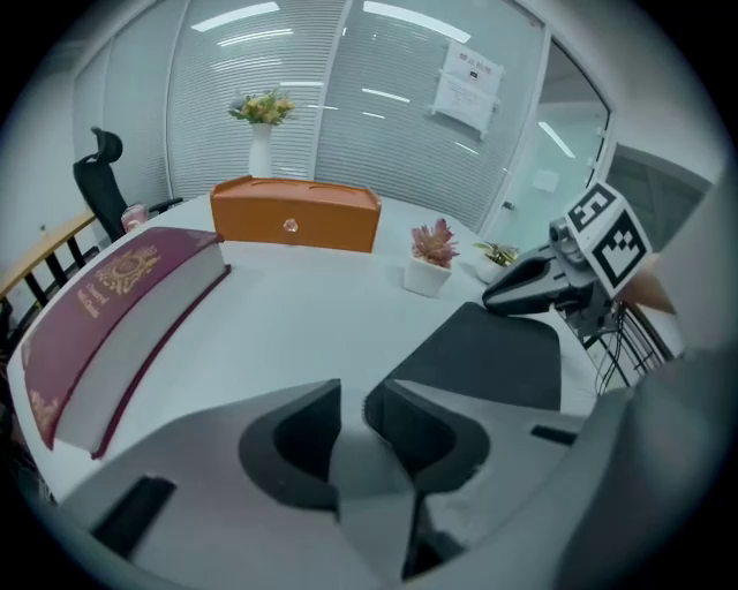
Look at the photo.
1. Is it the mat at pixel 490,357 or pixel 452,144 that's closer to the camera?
Closer: the mat at pixel 490,357
